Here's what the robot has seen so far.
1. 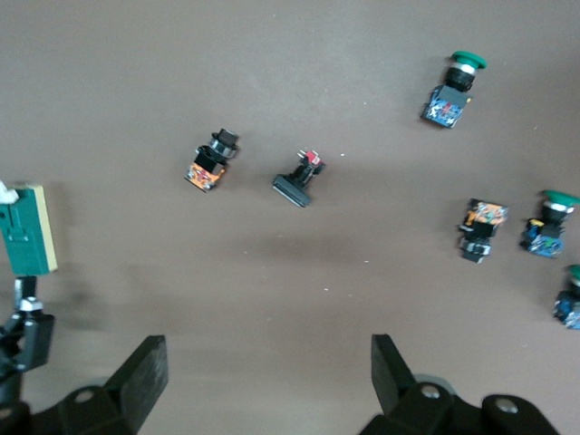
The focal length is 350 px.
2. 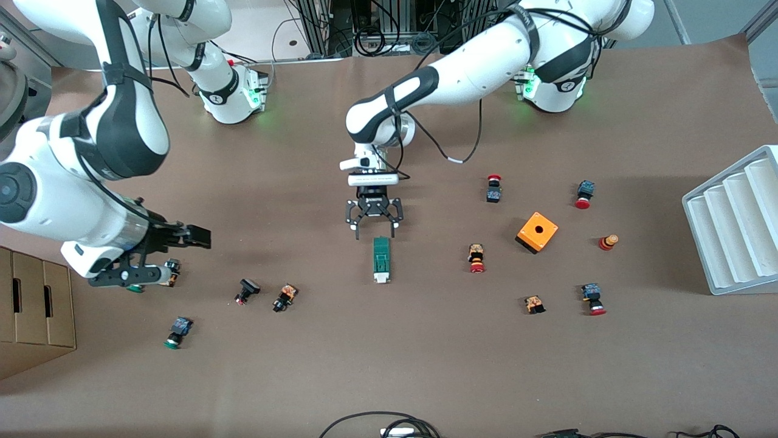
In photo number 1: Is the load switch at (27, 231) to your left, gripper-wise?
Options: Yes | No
Yes
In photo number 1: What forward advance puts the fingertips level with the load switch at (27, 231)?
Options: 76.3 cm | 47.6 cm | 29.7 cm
29.7 cm
